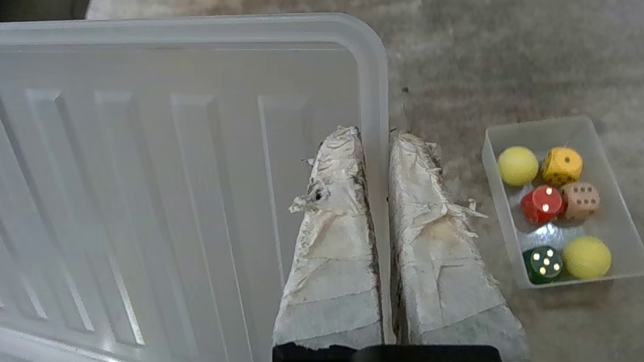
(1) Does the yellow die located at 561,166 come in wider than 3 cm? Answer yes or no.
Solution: yes
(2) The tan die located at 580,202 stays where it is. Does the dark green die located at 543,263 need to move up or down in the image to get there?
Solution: up
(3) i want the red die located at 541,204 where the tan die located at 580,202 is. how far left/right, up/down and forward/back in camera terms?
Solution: right: 6.2 cm, up: 0.4 cm, back: 0.1 cm
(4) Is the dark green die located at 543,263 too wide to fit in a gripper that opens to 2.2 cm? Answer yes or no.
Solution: yes
